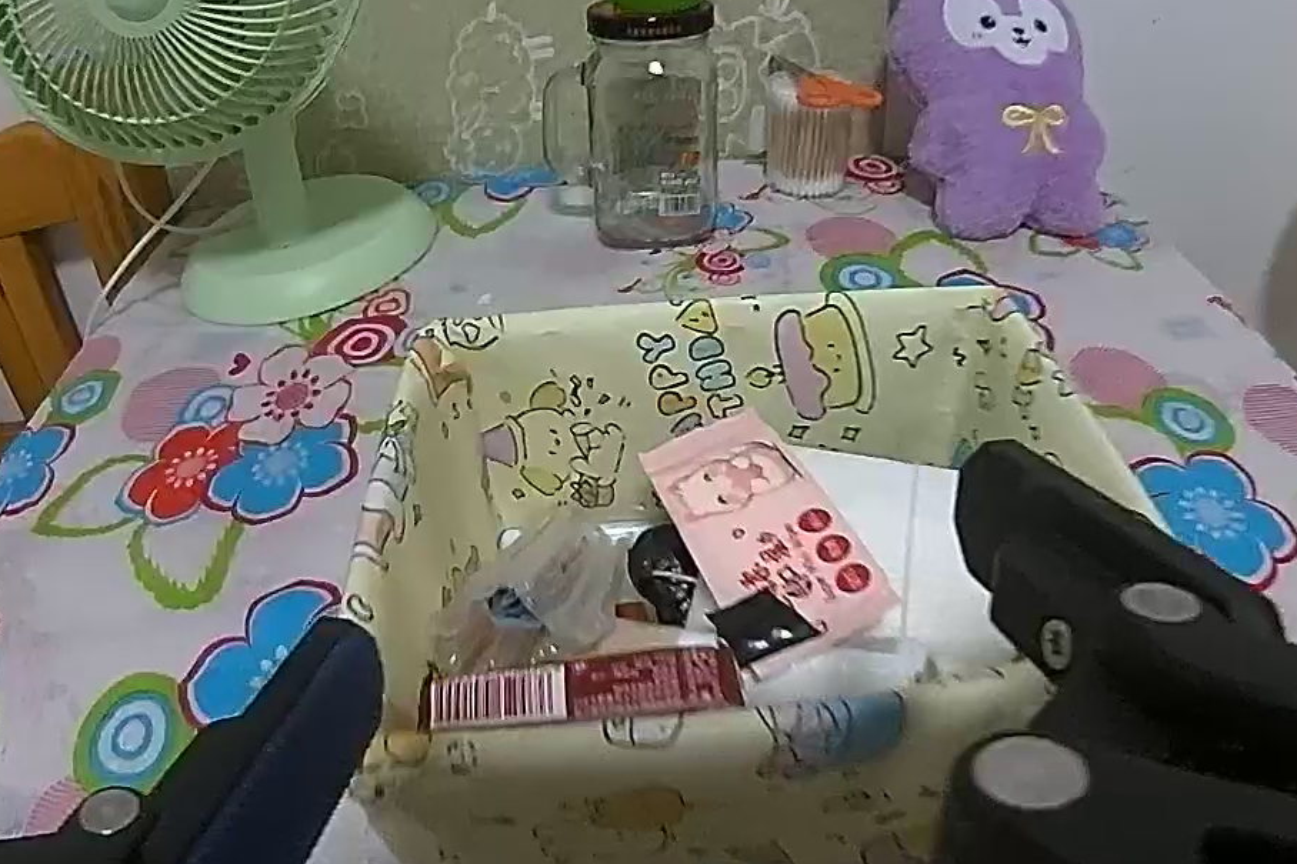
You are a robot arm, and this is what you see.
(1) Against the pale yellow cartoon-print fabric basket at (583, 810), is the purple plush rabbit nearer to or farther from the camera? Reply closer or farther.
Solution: Farther
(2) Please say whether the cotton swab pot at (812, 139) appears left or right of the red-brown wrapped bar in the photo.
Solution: Right
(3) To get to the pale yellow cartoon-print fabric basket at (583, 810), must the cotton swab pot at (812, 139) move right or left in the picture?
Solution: Left
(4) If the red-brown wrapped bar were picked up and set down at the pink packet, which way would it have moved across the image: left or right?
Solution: Right
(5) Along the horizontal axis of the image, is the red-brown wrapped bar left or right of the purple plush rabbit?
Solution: Left
